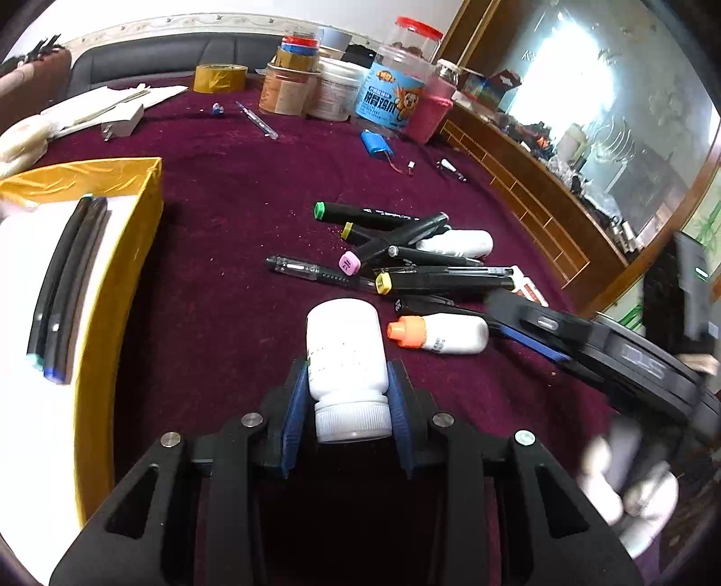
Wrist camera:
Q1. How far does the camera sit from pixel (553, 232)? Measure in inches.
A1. 29.0 in

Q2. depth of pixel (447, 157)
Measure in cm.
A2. 45.5 cm

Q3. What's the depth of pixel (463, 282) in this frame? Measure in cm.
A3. 20.8 cm

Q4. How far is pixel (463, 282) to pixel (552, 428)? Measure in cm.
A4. 16.2 cm

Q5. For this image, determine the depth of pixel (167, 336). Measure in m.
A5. 0.127 m

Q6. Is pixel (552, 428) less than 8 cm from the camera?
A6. no

